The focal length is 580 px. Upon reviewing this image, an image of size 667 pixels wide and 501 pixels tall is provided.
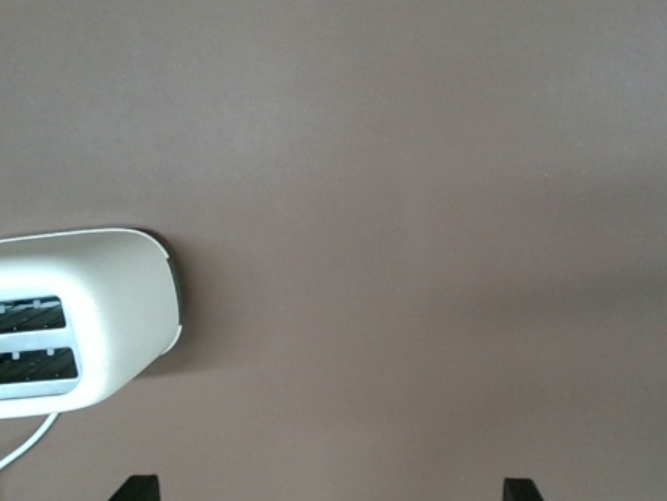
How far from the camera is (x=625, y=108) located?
53.5 centimetres

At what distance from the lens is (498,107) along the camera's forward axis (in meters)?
0.546

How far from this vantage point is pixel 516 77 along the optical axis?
1.771 feet

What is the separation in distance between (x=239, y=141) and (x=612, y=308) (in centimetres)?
40.4

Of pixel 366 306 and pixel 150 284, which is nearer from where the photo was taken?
pixel 150 284

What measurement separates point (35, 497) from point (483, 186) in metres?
0.602

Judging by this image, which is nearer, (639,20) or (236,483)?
(639,20)

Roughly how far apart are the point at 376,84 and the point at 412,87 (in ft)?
0.111

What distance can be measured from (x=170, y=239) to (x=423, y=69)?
0.972 feet

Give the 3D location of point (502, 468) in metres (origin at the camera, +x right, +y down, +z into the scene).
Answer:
(0.183, 0.235, 0.602)

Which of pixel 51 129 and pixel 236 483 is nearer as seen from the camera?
pixel 51 129

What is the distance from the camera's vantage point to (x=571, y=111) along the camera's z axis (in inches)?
21.25

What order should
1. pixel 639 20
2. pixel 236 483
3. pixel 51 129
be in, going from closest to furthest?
pixel 639 20 < pixel 51 129 < pixel 236 483

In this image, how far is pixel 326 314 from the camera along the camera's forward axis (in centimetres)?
59.3

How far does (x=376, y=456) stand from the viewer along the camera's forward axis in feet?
2.008

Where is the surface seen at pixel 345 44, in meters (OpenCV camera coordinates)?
(0.012, -0.189, 0.550)

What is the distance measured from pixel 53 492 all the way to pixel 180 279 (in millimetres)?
299

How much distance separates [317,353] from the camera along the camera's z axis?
0.600 m

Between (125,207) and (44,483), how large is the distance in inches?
13.17

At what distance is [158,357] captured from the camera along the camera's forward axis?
0.618 metres

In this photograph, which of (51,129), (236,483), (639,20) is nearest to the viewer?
(639,20)

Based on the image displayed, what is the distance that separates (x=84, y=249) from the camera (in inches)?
19.51

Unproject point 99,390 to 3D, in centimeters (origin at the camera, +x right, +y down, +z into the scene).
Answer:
(-18.5, 11.2, 46.4)
